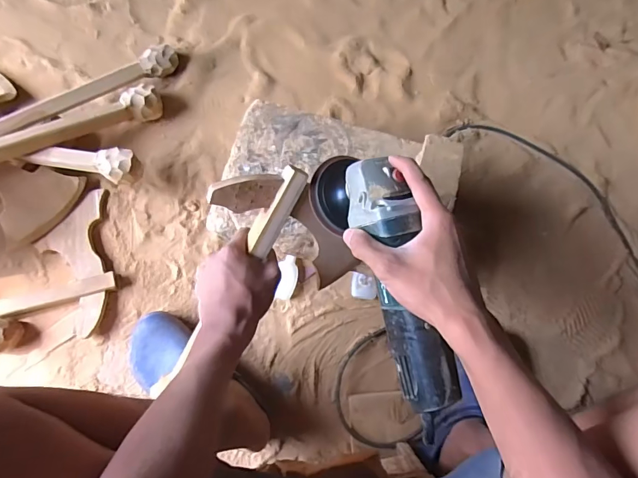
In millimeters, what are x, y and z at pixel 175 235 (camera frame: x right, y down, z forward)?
(-248, -6, 715)

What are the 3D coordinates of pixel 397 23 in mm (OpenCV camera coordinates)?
(155, -425, 817)

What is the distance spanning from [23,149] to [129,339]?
344 millimetres

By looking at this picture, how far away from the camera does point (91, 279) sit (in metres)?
0.67

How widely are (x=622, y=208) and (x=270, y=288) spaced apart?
72.4cm

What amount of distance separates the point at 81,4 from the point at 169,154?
0.32 m

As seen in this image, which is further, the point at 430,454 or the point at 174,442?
the point at 430,454

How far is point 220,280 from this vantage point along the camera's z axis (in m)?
0.46

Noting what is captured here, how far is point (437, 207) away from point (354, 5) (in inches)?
24.53

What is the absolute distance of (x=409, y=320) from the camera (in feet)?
1.28

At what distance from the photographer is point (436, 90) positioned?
80.4 cm

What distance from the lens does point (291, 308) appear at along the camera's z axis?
2.326 ft

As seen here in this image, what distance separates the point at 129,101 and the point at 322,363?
0.54m

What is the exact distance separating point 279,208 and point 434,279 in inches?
7.60

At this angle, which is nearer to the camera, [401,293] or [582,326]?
[401,293]

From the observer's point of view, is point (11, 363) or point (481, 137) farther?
point (481, 137)

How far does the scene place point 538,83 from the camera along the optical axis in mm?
809

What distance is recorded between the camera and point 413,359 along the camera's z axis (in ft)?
1.29

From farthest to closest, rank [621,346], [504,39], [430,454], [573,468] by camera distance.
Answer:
1. [504,39]
2. [621,346]
3. [430,454]
4. [573,468]

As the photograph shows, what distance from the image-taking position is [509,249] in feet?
2.48

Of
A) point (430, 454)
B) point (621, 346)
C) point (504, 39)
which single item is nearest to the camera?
point (430, 454)

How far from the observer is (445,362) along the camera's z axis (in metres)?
0.39

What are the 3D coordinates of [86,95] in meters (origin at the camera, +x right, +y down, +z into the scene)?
(-0.394, -0.243, 0.703)
